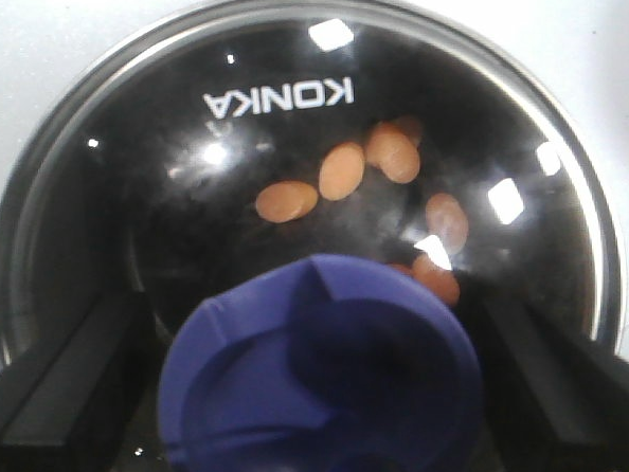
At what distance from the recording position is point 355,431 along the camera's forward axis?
0.095 metres

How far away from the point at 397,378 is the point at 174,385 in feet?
0.129

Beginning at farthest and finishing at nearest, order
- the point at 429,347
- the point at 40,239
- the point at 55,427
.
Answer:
the point at 40,239, the point at 429,347, the point at 55,427

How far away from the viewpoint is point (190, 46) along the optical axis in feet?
0.492

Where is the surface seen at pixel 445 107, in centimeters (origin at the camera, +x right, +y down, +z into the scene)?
(4.9, -4.8, 19.4)

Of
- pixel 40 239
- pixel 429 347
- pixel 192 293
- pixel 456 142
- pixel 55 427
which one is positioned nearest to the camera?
pixel 55 427

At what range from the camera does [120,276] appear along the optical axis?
0.702ft

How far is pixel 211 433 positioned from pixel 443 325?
1.78 inches

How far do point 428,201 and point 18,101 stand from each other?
181mm

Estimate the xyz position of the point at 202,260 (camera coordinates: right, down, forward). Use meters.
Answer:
(-0.049, 0.011, 0.228)

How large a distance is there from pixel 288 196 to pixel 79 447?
0.161m

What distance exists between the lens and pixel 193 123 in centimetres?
19.3

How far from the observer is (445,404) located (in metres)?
0.093

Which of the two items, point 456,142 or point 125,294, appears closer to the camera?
point 125,294

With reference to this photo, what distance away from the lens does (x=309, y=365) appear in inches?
3.72

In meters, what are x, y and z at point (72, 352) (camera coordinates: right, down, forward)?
(-0.039, 0.019, 0.084)

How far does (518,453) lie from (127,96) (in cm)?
14.7

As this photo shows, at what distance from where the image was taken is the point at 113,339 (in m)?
0.088

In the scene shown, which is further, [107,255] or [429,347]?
[107,255]

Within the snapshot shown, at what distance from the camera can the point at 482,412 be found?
0.092 meters

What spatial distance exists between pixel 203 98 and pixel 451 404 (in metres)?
0.139

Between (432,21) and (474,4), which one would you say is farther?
(474,4)

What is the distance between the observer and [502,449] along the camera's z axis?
0.085 meters
